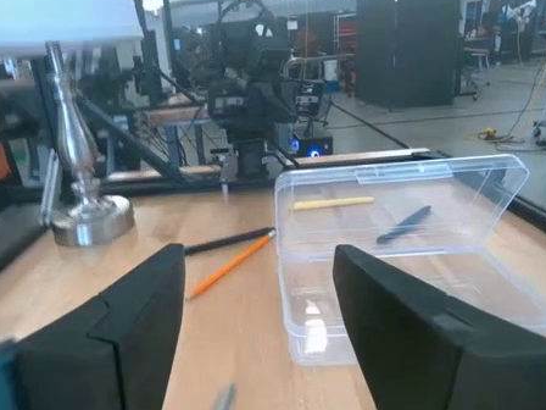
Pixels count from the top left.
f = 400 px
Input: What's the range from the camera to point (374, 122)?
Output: Close to 461.3 centimeters.
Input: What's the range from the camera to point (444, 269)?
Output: Close to 47.0 centimeters.
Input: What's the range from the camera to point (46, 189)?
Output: Close to 67.5 centimeters.
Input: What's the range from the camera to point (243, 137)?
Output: Close to 72.4 centimeters.
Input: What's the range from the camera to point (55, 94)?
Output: Close to 53.4 centimeters.
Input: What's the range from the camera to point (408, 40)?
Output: Close to 467.5 centimeters.
